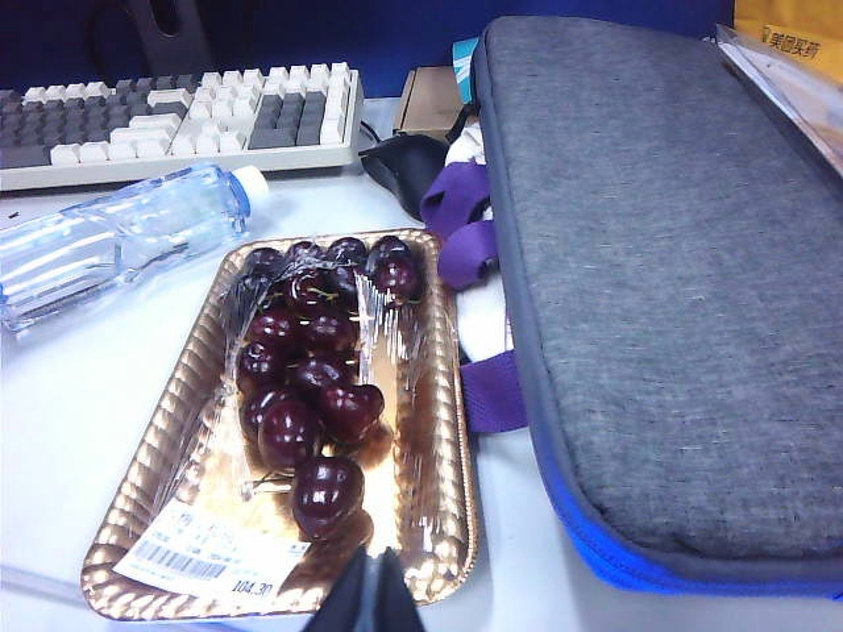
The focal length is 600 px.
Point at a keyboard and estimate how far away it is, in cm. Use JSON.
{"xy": [173, 111], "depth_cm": 51.9}
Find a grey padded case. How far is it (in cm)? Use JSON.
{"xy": [665, 282], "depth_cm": 24.3}
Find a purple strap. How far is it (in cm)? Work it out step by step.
Pixel: (488, 393)
Edge pixels: (485, 360), (500, 432)
Size in pixels = √((500 − 485)² + (432 − 360)²) = 74 px
Real size ≈ 3.3 cm
Depth = focal length × real size ÷ size in pixels = 600 × 3.3 ÷ 74 = 26.8 cm
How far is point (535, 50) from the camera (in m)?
0.400
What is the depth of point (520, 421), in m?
0.258
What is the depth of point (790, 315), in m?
0.225
